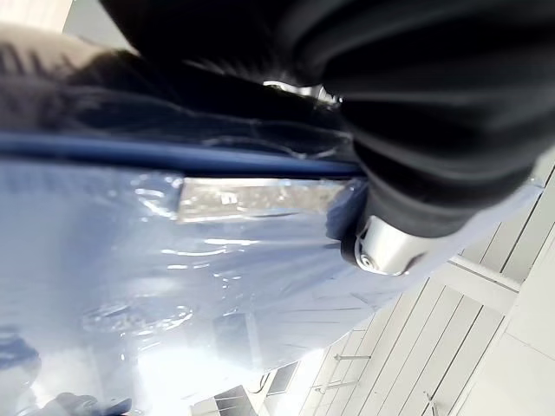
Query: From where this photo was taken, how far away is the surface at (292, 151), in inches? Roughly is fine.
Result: about 3 in
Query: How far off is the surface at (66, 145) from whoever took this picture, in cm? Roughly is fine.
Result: about 5 cm
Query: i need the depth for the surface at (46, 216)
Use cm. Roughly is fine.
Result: about 6 cm
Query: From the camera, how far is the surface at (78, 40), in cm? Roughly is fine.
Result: about 6 cm
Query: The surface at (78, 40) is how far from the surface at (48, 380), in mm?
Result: about 122 mm
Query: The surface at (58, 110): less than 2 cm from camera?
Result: nope
